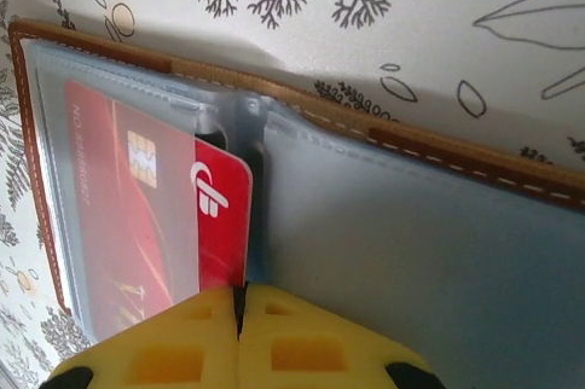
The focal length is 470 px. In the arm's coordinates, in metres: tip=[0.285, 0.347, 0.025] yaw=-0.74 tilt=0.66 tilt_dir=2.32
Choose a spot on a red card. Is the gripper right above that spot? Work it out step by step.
Red card: pixel (221, 203)
Going straight down, the gripper lands at: (274, 274)
Offset right in the image ~ -0.001 m
Offset up in the image ~ 0.025 m
Image right, in the arm's axes = (cos(yaw), sin(yaw)) = (cos(-0.74), sin(-0.74)) = (0.738, -0.674)
Image up, in the arm's axes = (-sin(yaw), cos(yaw)) = (0.674, 0.738)
Move = offset right * image right + offset up * image up = -0.001 * (0.738, -0.674) + 0.025 * (0.674, 0.738) = (0.016, 0.019) m
New position = tip + move = (0.285, 0.347) + (0.016, 0.019) = (0.301, 0.366) m
Distance to move = sqrt(0.016**2 + 0.019**2) = 0.025 m
Lined up (within 0.02 m)? 0.025 >= 0.02, so no
